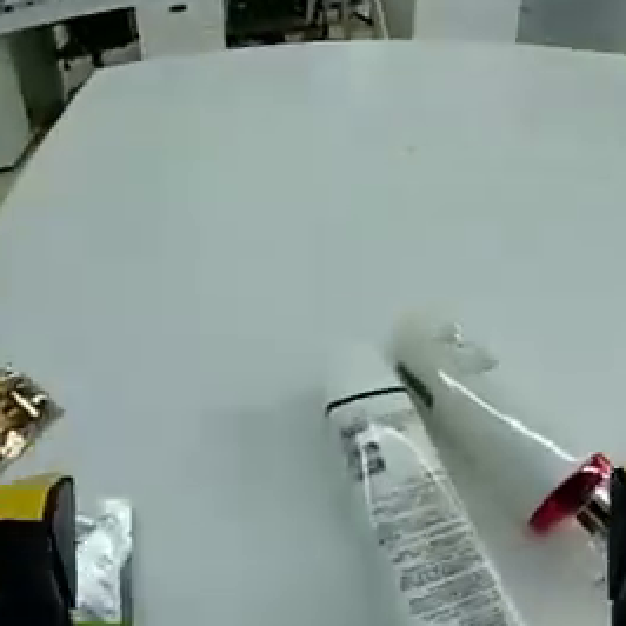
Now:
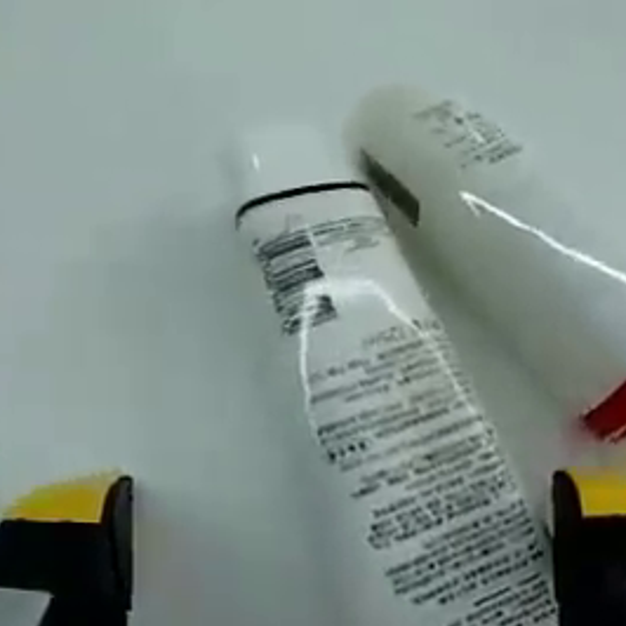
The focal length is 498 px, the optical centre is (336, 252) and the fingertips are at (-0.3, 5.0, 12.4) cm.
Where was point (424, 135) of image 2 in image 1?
[439, 353]
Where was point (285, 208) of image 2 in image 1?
[355, 406]
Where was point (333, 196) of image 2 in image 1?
[383, 398]
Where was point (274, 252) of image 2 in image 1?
[349, 433]
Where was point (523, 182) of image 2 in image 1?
[497, 386]
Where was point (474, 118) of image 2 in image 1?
[470, 344]
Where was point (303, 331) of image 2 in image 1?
[366, 478]
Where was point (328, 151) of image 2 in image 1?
[378, 365]
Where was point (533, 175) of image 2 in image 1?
[503, 382]
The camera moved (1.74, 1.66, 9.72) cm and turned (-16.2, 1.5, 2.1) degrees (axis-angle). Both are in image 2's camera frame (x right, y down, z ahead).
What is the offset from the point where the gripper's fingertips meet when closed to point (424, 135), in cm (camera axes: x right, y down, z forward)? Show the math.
In image 1: (439, 353)
Lens distortion: too large to triangulate
Depth by eye ≈ 14.5 cm
Right of the camera ≈ 2.7 cm
Down from the camera ≈ -3.5 cm
From the fingertips = (right, down, depth) - fingertips = (2.7, -3.5, 14.5) - (-0.3, 5.0, 12.4) = (3.0, -8.5, 2.1) cm
Between the fingers? no
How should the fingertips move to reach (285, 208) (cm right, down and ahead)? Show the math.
In image 1: (355, 406)
Lens distortion: small
With the camera's turn undone = (355, 406) rotated by (16.2, -1.5, -2.1) degrees = (344, 260)
Parallax in x = 344 - 285 = 59 px
Pixels from centre = 344 - 336 = 8 px
Depth = (focal length · move right - pixels from centre · move ahead) / parallax = (498 · 1.74 - 8 · 9.72) / 59 = (866.52 - 77.76) / 59 = 788.76 / 59 = 13.4 cm
Right of the camera = (x - centre x) · depth / focal length = (285 - 336) · 13.4 / 498 = -1.4 cm
Down from the camera = (y - centre y) · depth / focal length = (208 - 252) · 13.4 / 498 = -1.2 cm
From the fingertips = (right, down, depth) - fingertips = (-1.4, -1.2, 13.4) - (-0.3, 5.0, 12.4) = (-1.1, -6.2, 1.0) cm
Between the fingers? no
